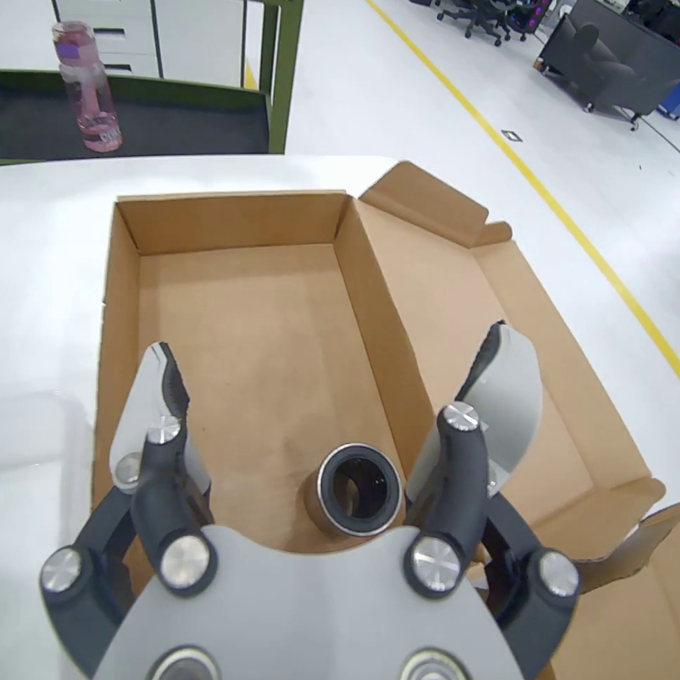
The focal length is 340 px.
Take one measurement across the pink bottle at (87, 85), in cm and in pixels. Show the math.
Physical size ≈ 7.6 cm
Edge pixels: (67, 92), (107, 80)
Apparent size = sqrt((107 - 67)^2 + (92 - 80)^2) = 42 px
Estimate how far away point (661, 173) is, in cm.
236.3
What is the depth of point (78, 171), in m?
0.380
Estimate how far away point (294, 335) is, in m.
0.319
